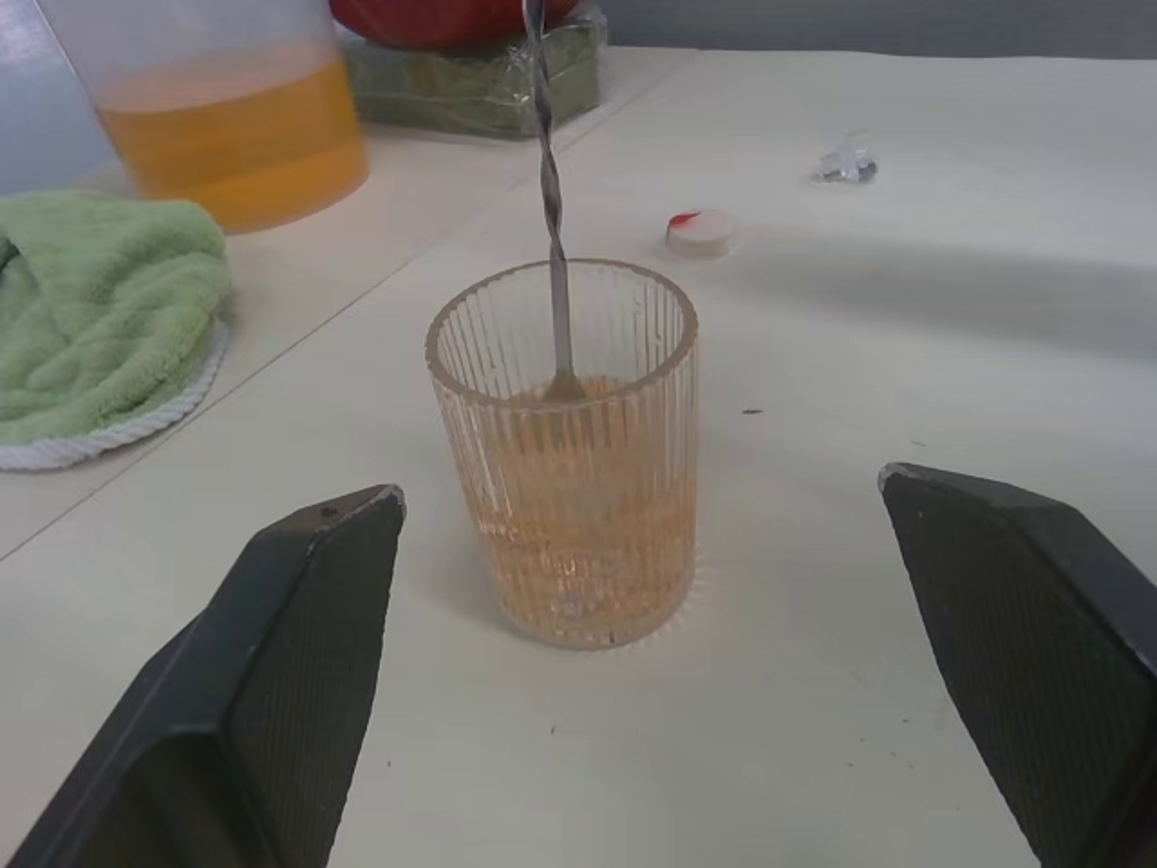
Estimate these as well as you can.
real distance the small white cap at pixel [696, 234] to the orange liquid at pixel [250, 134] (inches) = 11
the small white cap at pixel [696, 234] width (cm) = 4
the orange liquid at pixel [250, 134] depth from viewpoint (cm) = 44
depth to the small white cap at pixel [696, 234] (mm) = 384
